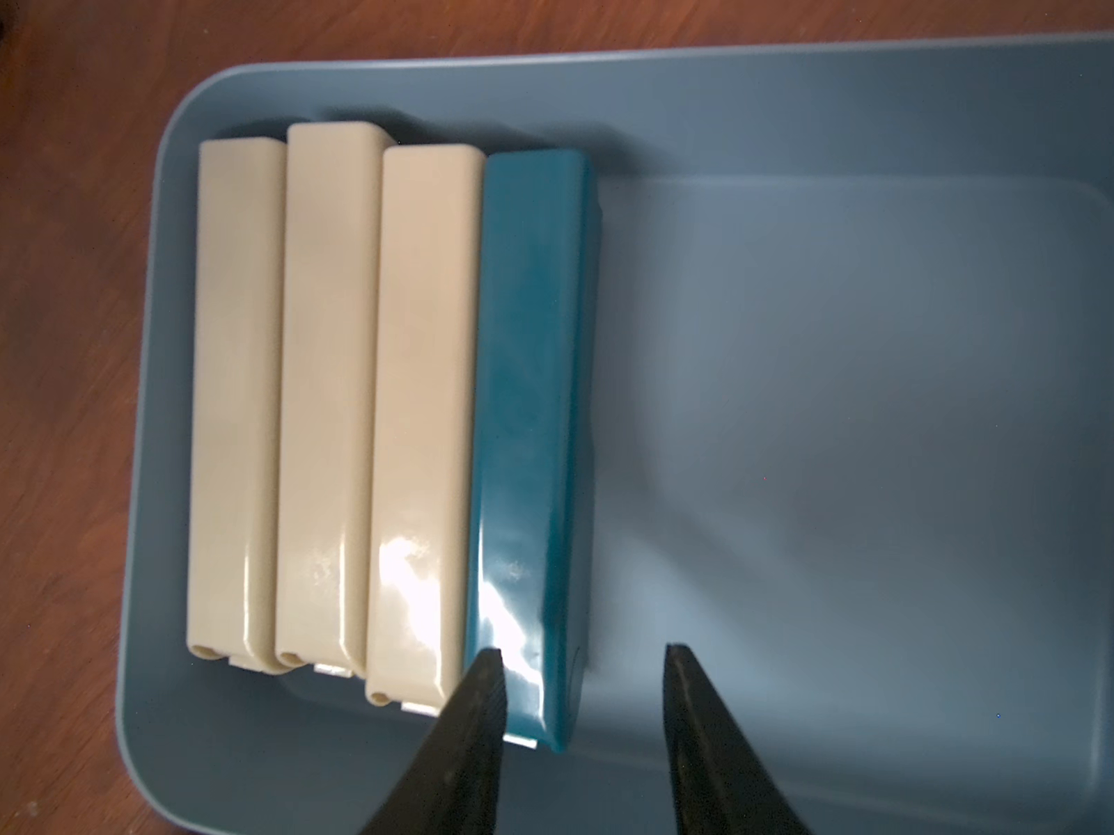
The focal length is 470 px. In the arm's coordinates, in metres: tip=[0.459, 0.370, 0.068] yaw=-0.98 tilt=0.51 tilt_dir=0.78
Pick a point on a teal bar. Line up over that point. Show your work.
Teal bar: pixel (531, 404)
Where the gripper would land: (615, 593)
Offset right in the image ≈ -0.018 m
Offset up in the image ≈ 0.053 m
Image right, in the arm's axes = (cos(yaw), sin(yaw)) = (cos(-0.98), sin(-0.98)) = (0.557, -0.830)
Image up, in the arm's axes = (-sin(yaw), cos(yaw)) = (0.830, 0.557)
Move = offset right × image right + offset up × image up = -0.018 × (0.557, -0.830) + 0.053 × (0.830, 0.557) = (0.034, 0.044) m
New position = tip + move = (0.459, 0.370) + (0.034, 0.044) = (0.493, 0.414) m
Length of the move = √(0.034² + 0.044²) = 0.056 m
Lined up to begin with (within 0.02 m)? 0.056 ≥ 0.02, so no
